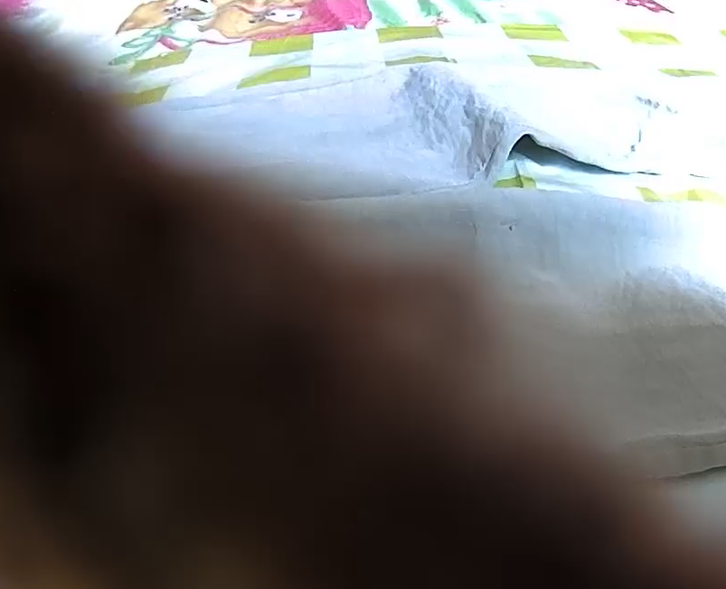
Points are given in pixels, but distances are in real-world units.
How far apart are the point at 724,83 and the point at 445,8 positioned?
0.295m

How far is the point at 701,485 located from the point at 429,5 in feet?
1.987

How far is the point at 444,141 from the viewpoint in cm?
37.0

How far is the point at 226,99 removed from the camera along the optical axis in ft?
1.517

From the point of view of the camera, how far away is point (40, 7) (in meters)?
0.941

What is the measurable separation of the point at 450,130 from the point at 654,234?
139 mm

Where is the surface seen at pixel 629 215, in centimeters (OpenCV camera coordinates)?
(12.3, -3.9, 29.5)

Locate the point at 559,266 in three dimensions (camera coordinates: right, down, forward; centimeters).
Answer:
(7.8, -1.2, 26.3)

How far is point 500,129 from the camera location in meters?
0.360

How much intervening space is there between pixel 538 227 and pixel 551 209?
0.016 m

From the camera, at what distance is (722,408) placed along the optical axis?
0.632 ft

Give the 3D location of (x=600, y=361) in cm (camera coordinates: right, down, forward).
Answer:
(7.9, 2.1, 21.4)

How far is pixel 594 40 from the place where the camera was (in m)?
0.566

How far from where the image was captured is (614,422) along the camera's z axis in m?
0.189

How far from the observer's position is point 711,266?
268 millimetres

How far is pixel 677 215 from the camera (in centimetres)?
30.4
